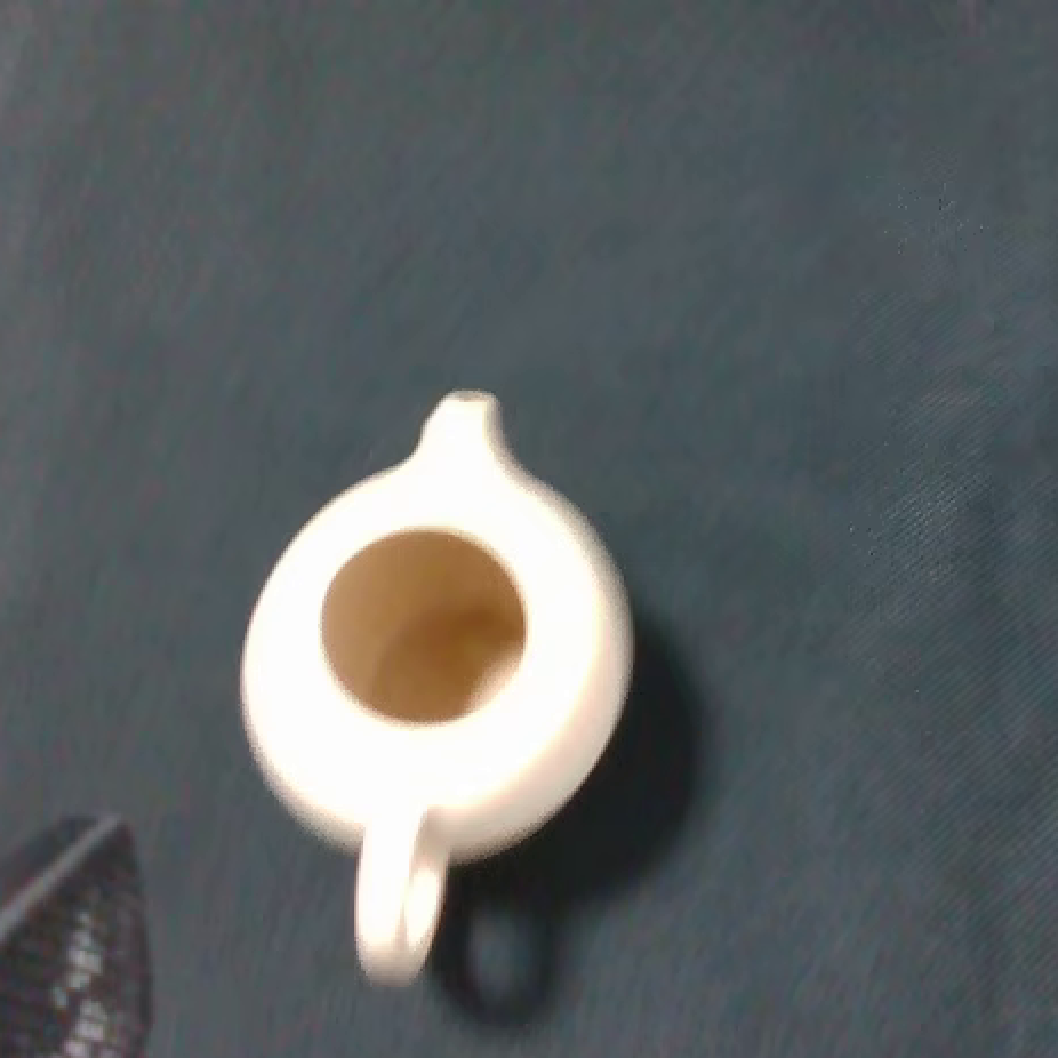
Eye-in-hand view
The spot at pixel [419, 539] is 5 cm above the table.
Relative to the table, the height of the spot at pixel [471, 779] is 6 cm.
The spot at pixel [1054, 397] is 0 cm above the table.
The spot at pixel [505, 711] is 6 cm above the table.
